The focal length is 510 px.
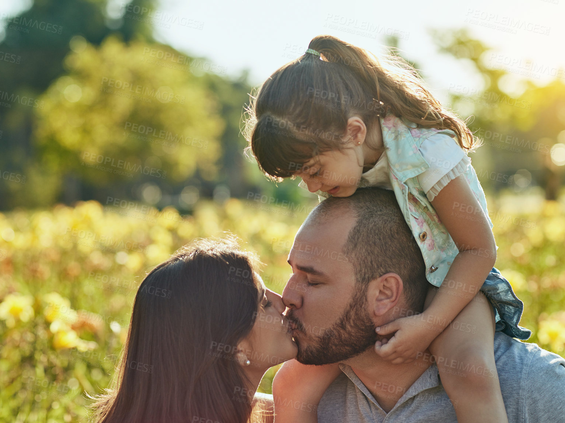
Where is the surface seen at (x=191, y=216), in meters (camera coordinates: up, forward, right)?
(-0.09, 9.10, -1.63)

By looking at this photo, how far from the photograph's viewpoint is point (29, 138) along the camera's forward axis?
3741cm

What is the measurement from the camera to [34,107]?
31038 mm

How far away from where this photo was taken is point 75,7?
3683 cm

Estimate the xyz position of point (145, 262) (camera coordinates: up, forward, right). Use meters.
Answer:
(-0.61, 6.04, -1.63)

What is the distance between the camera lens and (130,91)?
16.9 metres

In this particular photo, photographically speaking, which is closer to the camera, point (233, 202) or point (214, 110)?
point (233, 202)

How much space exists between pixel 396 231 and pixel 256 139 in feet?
2.52

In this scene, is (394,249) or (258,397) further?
(258,397)

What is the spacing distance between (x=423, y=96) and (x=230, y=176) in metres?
40.8

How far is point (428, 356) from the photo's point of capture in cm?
220

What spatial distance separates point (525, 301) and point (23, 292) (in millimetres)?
4911

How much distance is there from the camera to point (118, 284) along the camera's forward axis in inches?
208

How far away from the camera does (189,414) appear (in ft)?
6.42

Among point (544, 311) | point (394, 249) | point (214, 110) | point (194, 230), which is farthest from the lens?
point (214, 110)

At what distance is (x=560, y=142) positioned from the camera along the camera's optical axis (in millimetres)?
25388

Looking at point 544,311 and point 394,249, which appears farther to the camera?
point 544,311

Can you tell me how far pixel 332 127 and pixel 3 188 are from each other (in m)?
30.4

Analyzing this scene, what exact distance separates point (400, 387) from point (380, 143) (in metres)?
1.10

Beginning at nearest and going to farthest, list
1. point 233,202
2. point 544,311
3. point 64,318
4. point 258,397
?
point 258,397, point 64,318, point 544,311, point 233,202

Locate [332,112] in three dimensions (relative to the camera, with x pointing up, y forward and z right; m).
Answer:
(0.44, 2.26, 0.22)

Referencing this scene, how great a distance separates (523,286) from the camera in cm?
477

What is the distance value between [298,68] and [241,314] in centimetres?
113
